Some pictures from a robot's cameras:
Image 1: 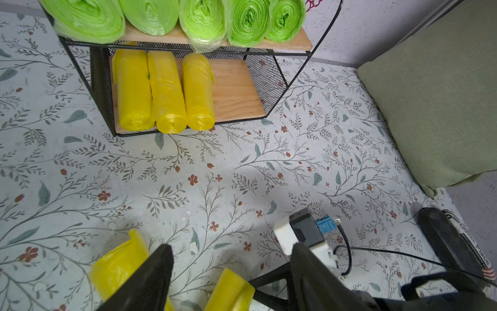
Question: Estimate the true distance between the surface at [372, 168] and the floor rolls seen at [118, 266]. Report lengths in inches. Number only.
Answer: 21

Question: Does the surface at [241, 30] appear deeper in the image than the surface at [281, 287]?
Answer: nope

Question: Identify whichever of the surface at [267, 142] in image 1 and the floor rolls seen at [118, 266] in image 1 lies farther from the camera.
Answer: surface at [267, 142] in image 1

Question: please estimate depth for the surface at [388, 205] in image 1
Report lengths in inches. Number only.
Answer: 16

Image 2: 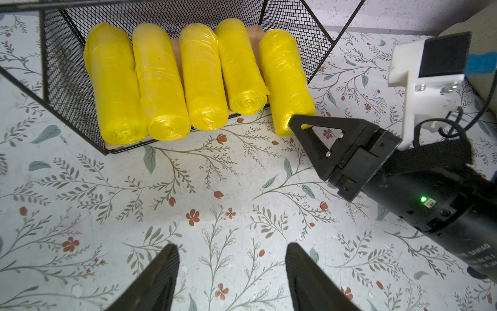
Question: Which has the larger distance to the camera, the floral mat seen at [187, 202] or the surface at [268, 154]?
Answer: surface at [268, 154]

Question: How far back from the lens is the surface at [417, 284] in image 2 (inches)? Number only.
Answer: 8

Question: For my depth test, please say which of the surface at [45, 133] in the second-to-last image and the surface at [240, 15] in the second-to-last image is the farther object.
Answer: surface at [45, 133] in the second-to-last image

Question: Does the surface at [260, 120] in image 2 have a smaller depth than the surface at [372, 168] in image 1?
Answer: yep

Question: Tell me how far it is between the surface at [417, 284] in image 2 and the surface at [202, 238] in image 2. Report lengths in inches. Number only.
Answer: 11

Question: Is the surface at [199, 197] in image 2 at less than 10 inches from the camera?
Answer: yep

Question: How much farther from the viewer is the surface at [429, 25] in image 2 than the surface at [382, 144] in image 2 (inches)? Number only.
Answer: 12

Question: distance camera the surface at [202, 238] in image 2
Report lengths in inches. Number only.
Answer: 8

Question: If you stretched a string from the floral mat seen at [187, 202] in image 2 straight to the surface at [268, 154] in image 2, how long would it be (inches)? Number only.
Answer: 5

